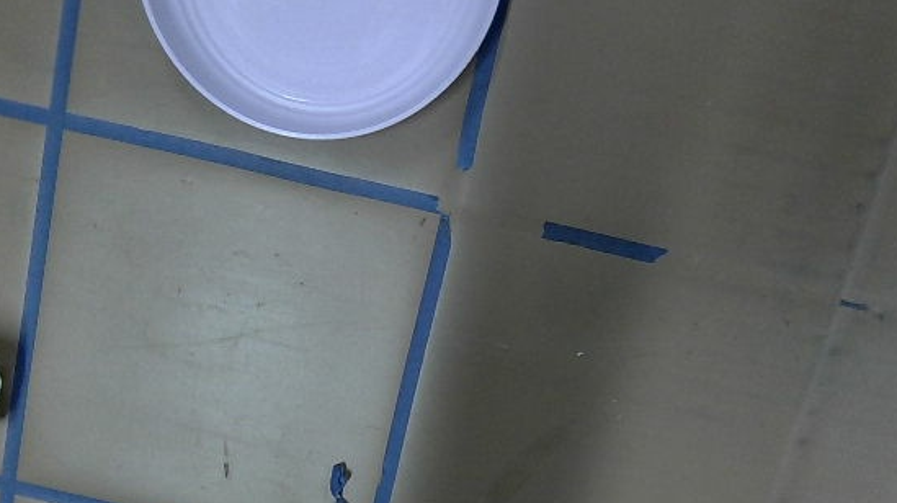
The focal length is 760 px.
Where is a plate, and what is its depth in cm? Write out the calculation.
Pixel: (321, 28)
Opposite edges: (154, 28), (487, 28)
Size in pixels = 487 - 154 = 333 px
Actual size ≈ 18.1 cm
Depth = focal length × actual size / size in pixels = 760 × 18.1 / 333 = 41.3 cm
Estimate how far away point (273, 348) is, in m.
0.470
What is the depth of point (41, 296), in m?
0.470
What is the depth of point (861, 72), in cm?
42.5
